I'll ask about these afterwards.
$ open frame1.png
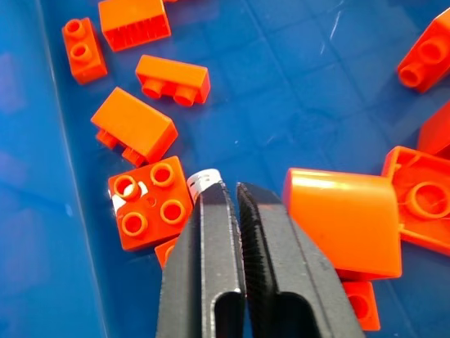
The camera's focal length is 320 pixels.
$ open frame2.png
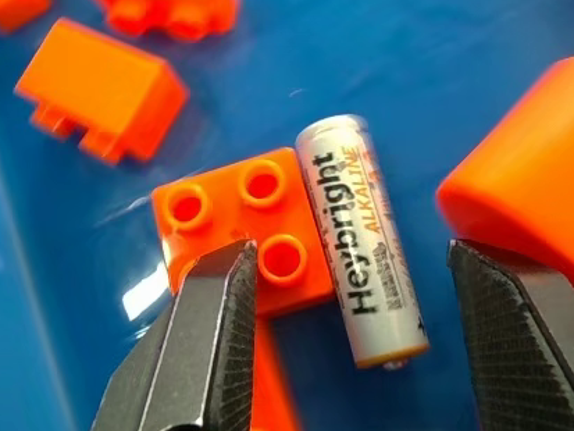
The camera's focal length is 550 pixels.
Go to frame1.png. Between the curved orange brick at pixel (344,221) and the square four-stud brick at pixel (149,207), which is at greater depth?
The farther one is the square four-stud brick.

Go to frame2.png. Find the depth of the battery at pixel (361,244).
That's 11 cm.

